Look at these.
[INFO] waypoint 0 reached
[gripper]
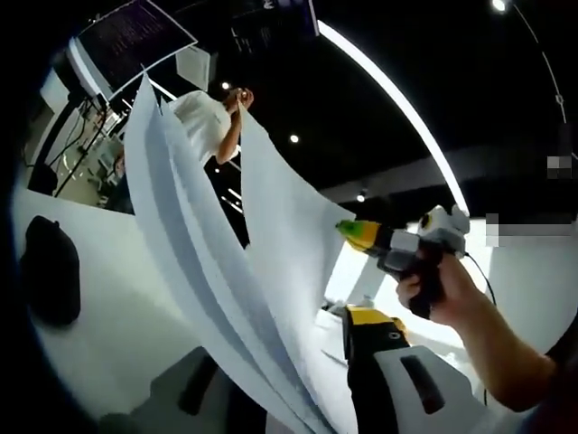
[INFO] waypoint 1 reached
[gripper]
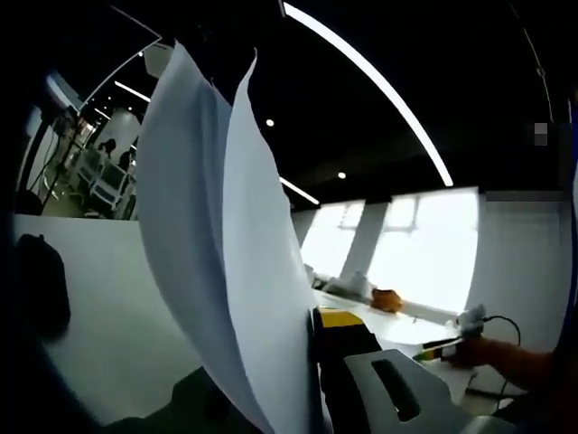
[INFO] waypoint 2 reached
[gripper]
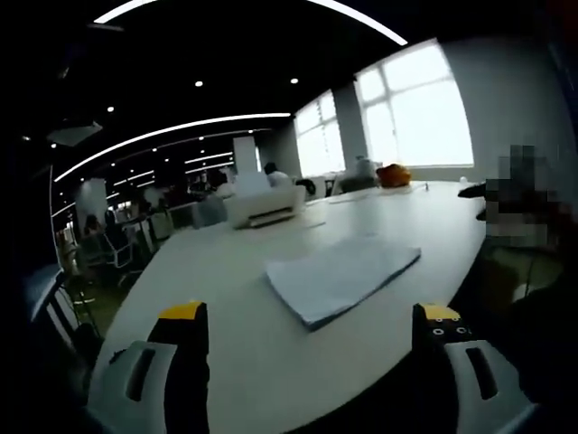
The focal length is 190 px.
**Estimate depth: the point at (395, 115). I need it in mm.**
About 2316mm.

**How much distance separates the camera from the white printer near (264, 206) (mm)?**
About 960mm.

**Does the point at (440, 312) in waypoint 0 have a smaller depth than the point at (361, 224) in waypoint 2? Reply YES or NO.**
YES.

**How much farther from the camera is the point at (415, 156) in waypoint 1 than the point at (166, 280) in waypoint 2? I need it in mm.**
2034mm.

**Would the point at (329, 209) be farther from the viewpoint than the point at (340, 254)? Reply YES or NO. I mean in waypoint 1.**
YES.

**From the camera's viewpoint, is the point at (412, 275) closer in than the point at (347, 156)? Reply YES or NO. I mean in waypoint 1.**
YES.

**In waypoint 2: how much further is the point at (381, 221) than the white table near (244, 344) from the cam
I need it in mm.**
About 439mm.

